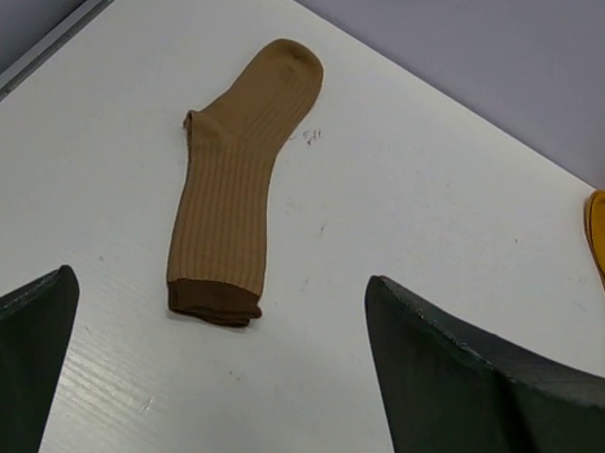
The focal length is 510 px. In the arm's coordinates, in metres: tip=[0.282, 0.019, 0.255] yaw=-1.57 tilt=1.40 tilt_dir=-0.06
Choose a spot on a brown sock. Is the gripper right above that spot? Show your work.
Brown sock: pixel (237, 136)
Spot straight below the gripper: (124, 411)
Offset right in the image ≈ 0.071 m
Offset up in the image ≈ 0.242 m
Image right, in the arm's axes = (cos(yaw), sin(yaw)) = (cos(-1.57), sin(-1.57)) = (0.001, -1.000)
Image up, in the arm's axes = (-sin(yaw), cos(yaw)) = (1.000, 0.001)
Move = offset right * image right + offset up * image up = 0.071 * (0.001, -1.000) + 0.242 * (1.000, 0.001) = (0.242, -0.071) m
Target = tip + move = (0.282, 0.019) + (0.242, -0.071) = (0.524, -0.052) m
Length of the move = sqrt(0.242^2 + (-0.071)^2) = 0.252 m
Lined up (within 0.02 m)? 0.252 >= 0.02, so no
